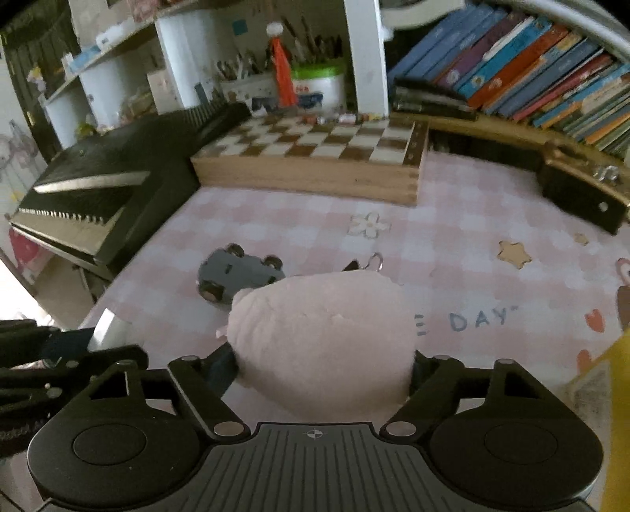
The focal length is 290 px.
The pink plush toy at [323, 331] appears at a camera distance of 4in.
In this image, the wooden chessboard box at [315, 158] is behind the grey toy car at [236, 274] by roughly 4in.
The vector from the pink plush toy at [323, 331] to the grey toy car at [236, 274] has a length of 4in.
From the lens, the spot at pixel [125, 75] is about 25in away.
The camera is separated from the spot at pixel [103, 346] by 5in.
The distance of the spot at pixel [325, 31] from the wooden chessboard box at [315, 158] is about 17in.
